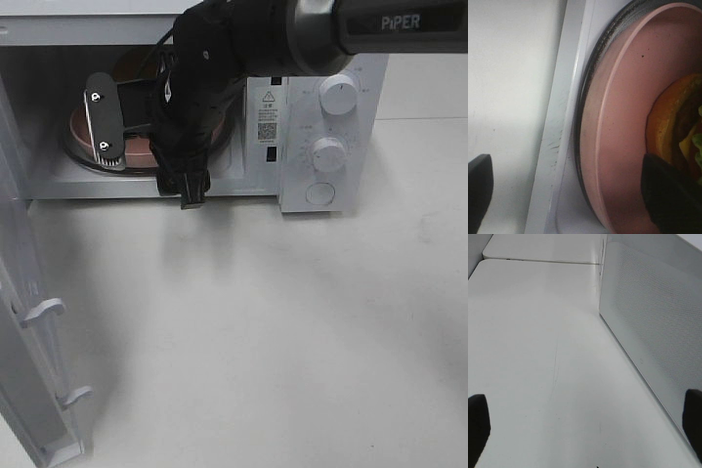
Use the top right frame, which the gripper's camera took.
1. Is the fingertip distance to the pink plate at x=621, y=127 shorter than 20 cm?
Yes
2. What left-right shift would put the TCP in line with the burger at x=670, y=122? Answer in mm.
Right 88 mm
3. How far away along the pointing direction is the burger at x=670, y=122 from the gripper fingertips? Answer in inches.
3.4 in
